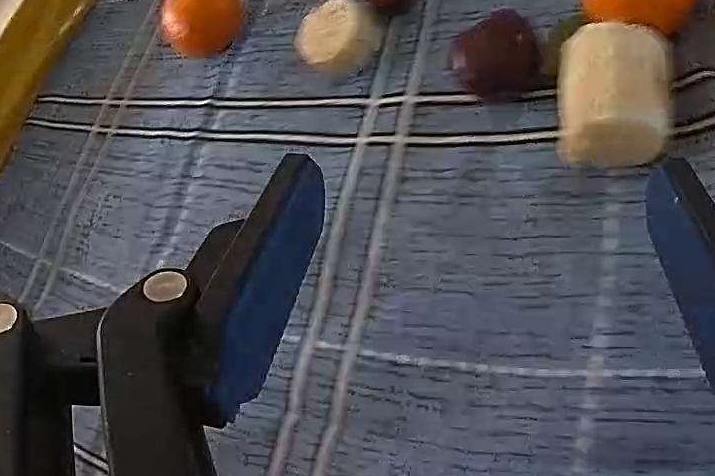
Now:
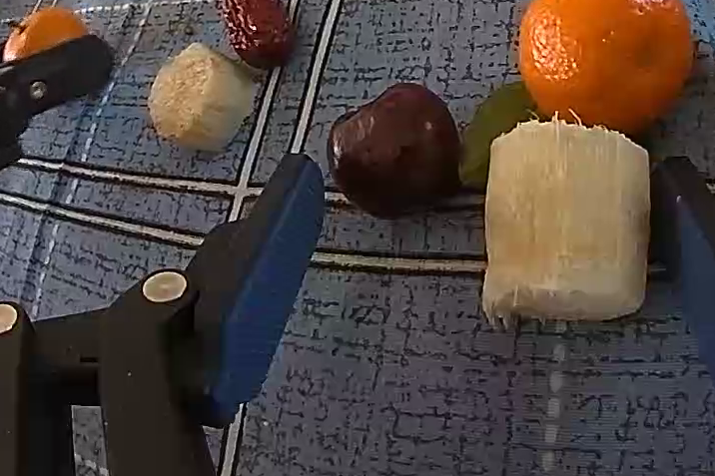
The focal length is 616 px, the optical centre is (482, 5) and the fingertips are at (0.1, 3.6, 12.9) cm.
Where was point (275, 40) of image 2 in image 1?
out of view
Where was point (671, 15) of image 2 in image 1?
out of view
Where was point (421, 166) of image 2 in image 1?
[514, 68]
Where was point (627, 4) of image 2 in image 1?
out of view
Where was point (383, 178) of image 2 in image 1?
[488, 77]
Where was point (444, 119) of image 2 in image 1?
[529, 35]
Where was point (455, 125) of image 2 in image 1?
[537, 42]
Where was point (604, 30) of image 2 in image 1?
out of view
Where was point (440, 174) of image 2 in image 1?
[527, 73]
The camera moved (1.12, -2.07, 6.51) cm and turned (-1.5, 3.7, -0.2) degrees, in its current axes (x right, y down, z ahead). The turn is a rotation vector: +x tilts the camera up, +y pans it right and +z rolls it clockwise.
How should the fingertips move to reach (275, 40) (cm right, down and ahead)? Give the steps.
Match in image 1: out of view, so can't triangulate
Depth ≈ 16.3 cm
Right of the camera ≈ -5.7 cm
Down from the camera ≈ 1.0 cm
Offset = (right, down, depth) − fingertips = (-5.7, 1.0, 16.3) − (0.1, 3.6, 12.9) = (-5.8, -2.6, 3.4) cm
Between the fingers? no
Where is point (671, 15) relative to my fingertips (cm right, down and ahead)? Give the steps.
Match in image 1: out of view, so can't triangulate
Depth ≈ 11.9 cm
Right of the camera = (x − centre x) × depth ÷ focal length = (671 − 482) × 11.9 ÷ 616 = 3.7 cm
Down from the camera = (y − centre y) × depth ÷ focal length = (15 − 5) × 11.9 ÷ 616 = 0.2 cm
Offset = (right, down, depth) − fingertips = (3.7, 0.2, 11.9) − (0.1, 3.6, 12.9) = (3.6, -3.4, -1.0) cm
Between the fingers? no
